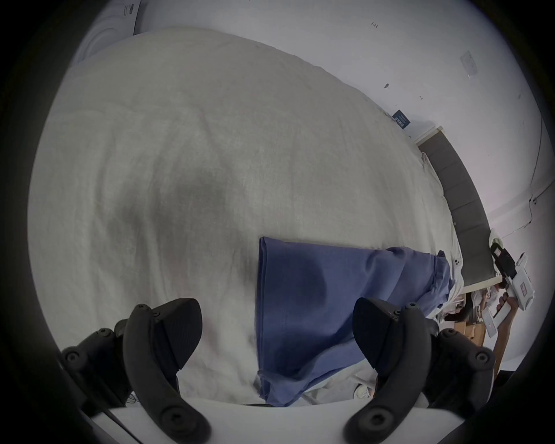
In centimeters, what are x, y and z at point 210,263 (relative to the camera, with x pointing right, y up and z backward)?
(-5.4, -3.3, -12.2)

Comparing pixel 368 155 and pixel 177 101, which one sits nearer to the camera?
pixel 177 101

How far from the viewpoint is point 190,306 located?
0.08m

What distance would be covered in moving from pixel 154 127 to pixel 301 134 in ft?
0.67

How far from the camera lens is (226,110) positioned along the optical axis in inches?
7.15

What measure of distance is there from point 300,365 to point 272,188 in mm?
185

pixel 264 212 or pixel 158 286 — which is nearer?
pixel 158 286

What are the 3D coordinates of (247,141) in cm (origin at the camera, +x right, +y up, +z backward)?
(-3.7, 9.7, -17.8)

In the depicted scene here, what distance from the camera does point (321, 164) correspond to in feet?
0.73

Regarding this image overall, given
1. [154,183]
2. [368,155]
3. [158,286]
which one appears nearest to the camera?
[158,286]

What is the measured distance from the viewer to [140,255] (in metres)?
0.10

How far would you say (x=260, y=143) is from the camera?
0.609 feet

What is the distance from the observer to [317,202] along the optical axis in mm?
194

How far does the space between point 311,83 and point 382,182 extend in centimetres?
34.7

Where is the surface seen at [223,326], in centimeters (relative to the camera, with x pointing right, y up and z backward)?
(-4.3, -8.3, -10.9)

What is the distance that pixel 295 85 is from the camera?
303 millimetres

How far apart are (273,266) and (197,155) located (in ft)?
0.43

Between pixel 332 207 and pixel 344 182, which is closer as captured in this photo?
pixel 332 207

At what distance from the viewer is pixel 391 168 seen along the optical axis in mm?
374

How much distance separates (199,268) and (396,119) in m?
1.48

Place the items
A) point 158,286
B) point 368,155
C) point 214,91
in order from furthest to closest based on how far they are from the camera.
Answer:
point 368,155
point 214,91
point 158,286

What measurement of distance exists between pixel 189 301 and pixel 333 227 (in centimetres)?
17.0

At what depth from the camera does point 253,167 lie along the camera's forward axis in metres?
0.17
